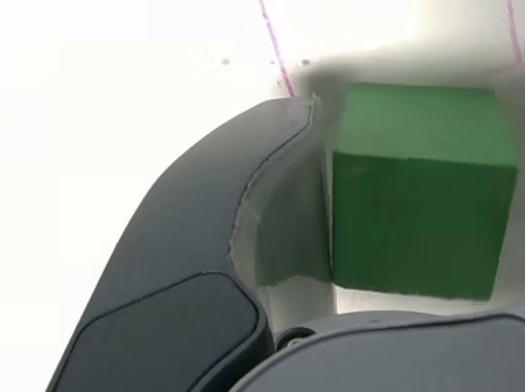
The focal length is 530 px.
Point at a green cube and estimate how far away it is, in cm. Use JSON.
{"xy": [424, 158], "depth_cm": 11.0}
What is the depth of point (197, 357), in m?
0.065
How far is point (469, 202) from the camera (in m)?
0.113
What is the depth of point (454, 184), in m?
0.112
